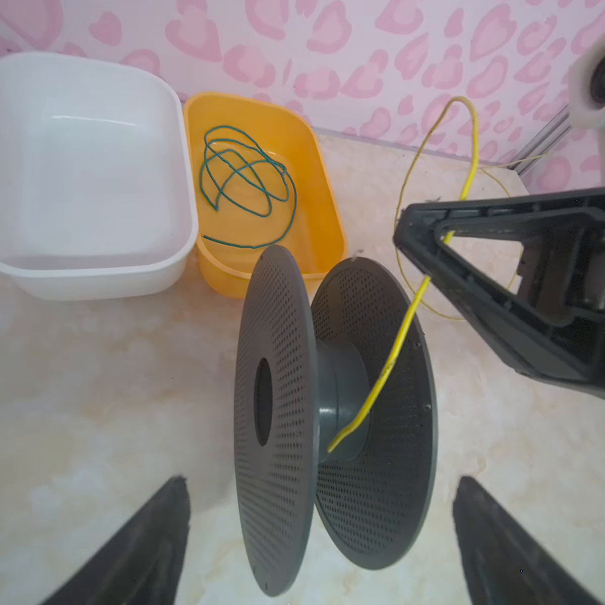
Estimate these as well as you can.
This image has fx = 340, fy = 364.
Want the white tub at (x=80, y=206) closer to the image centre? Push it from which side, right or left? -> left
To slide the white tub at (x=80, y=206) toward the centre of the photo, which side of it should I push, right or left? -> left
